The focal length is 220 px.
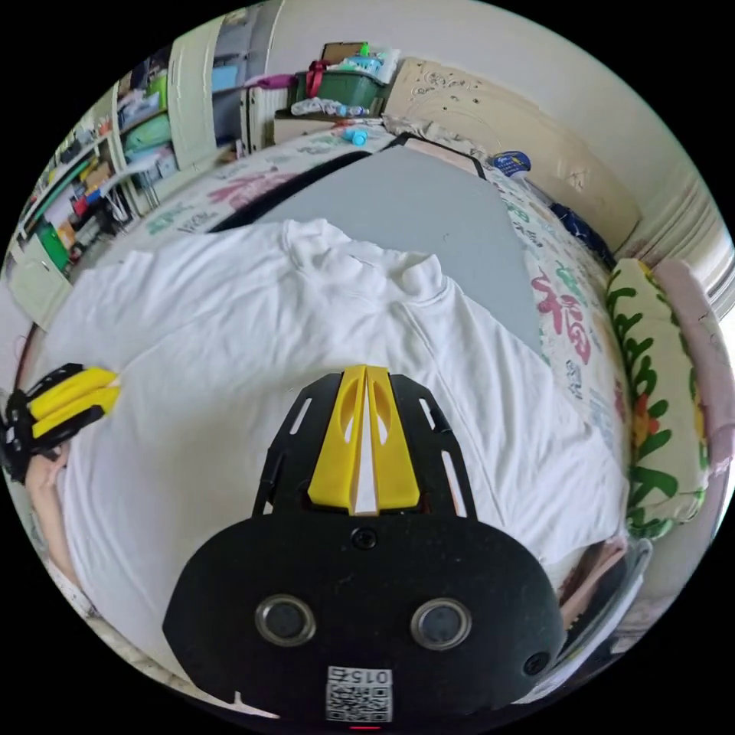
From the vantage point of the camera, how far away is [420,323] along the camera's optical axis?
0.749ft

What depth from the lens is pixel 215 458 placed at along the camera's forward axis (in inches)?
5.86

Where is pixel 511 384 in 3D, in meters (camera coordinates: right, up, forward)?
(0.161, -0.013, 0.212)

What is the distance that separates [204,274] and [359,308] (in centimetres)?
20.6

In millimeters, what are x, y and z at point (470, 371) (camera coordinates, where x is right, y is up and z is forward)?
(109, 2, 216)

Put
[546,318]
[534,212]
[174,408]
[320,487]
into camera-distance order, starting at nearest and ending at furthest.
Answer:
[320,487] → [174,408] → [546,318] → [534,212]

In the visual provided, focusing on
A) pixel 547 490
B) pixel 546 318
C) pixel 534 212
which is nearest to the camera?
pixel 547 490

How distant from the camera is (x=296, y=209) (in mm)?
299

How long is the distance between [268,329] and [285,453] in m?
0.16

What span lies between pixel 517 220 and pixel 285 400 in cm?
85.2

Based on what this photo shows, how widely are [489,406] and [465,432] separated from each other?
0.134ft

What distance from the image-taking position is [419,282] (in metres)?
0.24

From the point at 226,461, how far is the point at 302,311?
0.516ft

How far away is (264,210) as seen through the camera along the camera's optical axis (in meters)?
0.29

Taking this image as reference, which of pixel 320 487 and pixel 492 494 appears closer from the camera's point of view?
pixel 320 487

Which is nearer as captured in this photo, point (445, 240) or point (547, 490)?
point (547, 490)

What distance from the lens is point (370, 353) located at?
209 mm

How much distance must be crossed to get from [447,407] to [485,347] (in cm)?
8.8

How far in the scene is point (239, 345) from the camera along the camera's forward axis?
18.9cm

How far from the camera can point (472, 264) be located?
319mm

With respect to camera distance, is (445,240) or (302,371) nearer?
(302,371)

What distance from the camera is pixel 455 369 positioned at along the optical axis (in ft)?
0.71

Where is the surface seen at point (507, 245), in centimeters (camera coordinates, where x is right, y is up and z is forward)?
(32.6, 29.8, 39.3)
